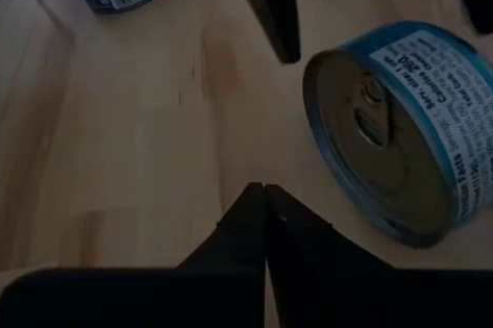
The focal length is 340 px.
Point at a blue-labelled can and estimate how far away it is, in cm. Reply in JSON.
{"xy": [414, 114], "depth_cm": 10.0}
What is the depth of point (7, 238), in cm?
19.6
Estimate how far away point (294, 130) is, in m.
0.20
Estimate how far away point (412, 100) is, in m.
0.10
